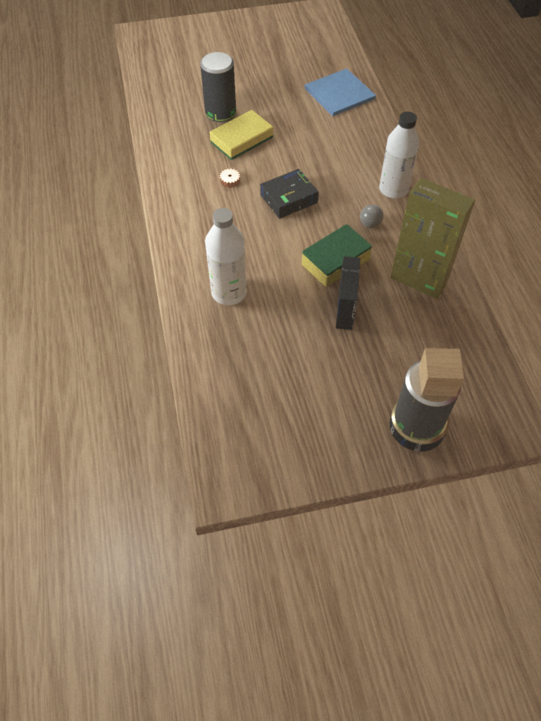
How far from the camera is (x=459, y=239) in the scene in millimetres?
1067

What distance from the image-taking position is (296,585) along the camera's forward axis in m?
1.771

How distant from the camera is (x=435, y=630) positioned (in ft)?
5.612

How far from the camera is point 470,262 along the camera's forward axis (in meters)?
2.360

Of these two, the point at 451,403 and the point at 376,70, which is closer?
the point at 451,403

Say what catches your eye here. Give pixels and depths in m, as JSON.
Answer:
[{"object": "can", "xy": [218, 86], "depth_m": 1.347}, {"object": "tile", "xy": [339, 92], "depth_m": 1.459}]

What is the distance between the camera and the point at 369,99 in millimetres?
1453

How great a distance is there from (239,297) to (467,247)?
1475 millimetres

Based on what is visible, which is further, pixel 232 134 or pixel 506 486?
pixel 506 486

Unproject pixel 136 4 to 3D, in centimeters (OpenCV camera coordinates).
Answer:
(-63.5, -168.4, 322.6)

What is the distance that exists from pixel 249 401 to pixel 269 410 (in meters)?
0.035

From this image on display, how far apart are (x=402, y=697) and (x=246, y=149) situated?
1307 mm

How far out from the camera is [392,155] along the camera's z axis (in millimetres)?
1224

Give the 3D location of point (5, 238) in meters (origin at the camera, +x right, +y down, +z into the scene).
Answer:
(-0.941, -0.435, 2.426)

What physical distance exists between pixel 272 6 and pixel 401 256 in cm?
88.2

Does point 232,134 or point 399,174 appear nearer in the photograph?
point 399,174

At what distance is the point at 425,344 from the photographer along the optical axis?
112.0cm

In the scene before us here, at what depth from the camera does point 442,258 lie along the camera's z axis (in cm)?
109.1
